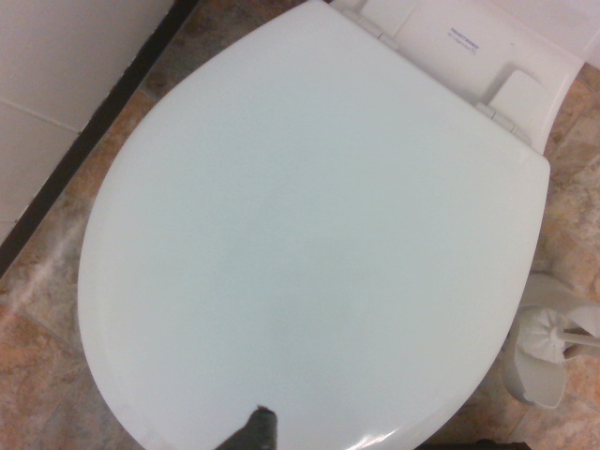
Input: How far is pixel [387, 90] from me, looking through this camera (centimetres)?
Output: About 42.7cm.
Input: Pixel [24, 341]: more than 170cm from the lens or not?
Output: No
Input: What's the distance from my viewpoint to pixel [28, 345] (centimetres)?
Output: About 80.5cm.
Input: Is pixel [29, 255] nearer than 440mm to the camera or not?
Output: No
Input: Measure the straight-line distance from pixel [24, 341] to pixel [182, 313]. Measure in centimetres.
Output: Approximately 51.1cm.
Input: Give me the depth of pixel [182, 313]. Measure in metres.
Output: 0.407m.
